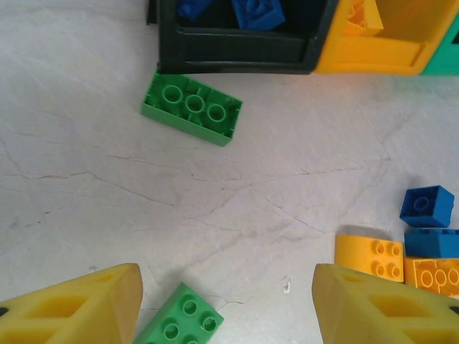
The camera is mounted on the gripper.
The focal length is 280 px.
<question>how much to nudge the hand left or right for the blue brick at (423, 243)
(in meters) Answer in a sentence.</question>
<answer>The TCP must translate sideways to align with the blue brick at (423, 243), by 0.171 m right.</answer>
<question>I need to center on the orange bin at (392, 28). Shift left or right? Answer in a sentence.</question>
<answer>To line up with the orange bin at (392, 28), the gripper must shift right.</answer>
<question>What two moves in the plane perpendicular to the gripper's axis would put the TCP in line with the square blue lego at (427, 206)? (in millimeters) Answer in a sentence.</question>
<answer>To line the gripper up with the square blue lego at (427, 206) in its own frame, it should move 176 mm right and 60 mm down.</answer>
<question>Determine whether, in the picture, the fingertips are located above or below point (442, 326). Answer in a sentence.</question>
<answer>The fingertips appear above point (442, 326) in the picture.</answer>
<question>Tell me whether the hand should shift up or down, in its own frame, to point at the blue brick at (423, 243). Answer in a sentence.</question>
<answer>In the tool frame, pointing straight at the blue brick at (423, 243) requires the gripper to move down.</answer>
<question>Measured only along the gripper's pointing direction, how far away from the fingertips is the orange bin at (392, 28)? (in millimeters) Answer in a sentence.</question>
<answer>Projected onto the approach axis, the distance from the fingertips to the orange bin at (392, 28) comes to 236 mm.</answer>
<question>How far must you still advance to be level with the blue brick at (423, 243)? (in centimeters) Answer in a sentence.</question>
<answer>The approach-axis offset between the TCP and the blue brick at (423, 243) is 12.1 cm.</answer>
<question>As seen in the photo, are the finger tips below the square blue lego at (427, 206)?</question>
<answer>Yes.</answer>
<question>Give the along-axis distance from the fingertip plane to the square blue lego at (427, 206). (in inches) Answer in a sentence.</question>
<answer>Ignoring sideways offset, the square blue lego at (427, 206) is ahead of the fingertips along the gripper's axis by 5.4 in.</answer>
